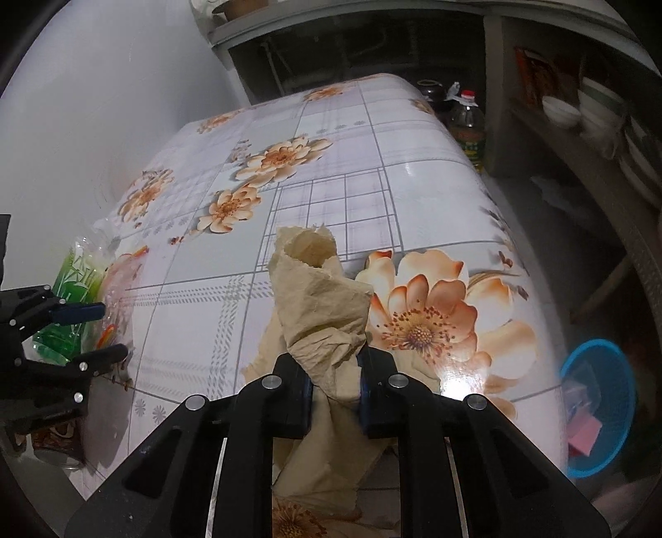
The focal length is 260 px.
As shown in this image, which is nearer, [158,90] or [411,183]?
[411,183]

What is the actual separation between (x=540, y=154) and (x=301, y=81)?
1.27m

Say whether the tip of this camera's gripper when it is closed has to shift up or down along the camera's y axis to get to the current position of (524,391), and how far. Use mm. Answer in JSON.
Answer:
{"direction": "down", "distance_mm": 21}

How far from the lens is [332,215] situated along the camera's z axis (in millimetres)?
186

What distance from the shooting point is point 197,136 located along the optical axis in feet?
1.48

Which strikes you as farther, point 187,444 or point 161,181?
point 161,181

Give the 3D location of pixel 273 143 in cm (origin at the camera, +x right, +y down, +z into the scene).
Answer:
(-8.6, -17.0, 29.8)

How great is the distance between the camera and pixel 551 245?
2.001 ft

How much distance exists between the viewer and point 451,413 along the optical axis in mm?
67

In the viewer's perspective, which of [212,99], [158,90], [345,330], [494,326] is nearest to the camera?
[345,330]

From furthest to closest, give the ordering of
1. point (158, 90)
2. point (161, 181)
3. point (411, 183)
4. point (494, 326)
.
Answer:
point (158, 90) > point (161, 181) > point (411, 183) > point (494, 326)

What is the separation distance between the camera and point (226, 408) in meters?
0.07

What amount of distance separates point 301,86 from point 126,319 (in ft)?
4.89

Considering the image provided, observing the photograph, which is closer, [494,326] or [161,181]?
[494,326]

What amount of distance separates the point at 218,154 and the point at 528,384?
17.23 inches

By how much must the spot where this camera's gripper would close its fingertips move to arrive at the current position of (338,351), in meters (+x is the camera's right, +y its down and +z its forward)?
(-0.001, -0.010, -0.046)

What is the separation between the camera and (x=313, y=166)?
0.774 feet

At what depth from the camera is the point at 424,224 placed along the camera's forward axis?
160 mm

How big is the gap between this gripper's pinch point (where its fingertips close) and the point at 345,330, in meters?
0.04

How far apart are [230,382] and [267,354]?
3.3 cm

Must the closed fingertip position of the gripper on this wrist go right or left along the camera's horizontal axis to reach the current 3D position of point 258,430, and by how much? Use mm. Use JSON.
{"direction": "left", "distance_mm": 23}

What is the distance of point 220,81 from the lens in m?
0.72

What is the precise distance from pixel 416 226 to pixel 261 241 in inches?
4.50

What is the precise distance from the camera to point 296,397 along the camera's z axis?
74 mm

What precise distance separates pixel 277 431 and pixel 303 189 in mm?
195

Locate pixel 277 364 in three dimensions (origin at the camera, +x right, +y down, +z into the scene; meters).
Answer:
(-0.022, 0.034, 0.087)

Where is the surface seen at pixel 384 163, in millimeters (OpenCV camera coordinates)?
(42, -98, 211)
